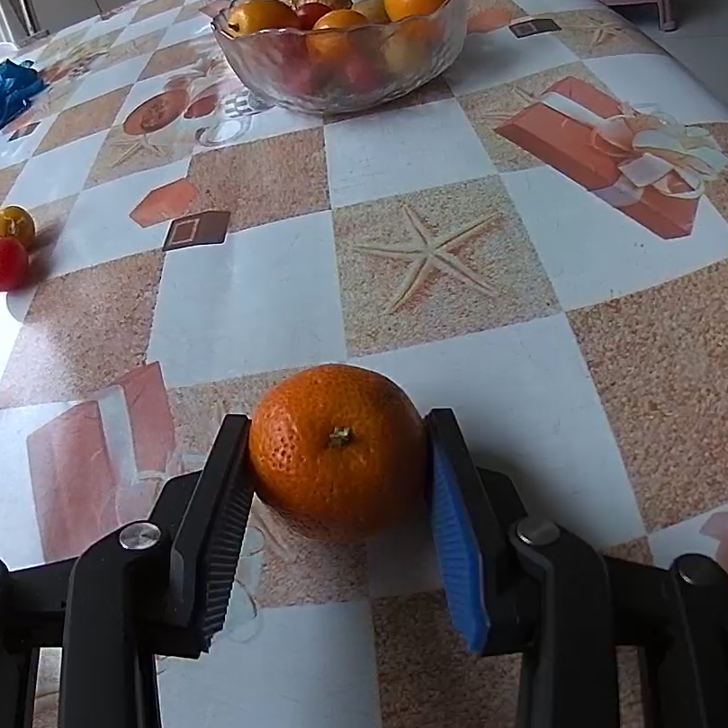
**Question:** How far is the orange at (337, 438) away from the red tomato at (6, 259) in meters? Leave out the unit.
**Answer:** 0.179

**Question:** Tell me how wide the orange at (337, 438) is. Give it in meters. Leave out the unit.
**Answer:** 0.035

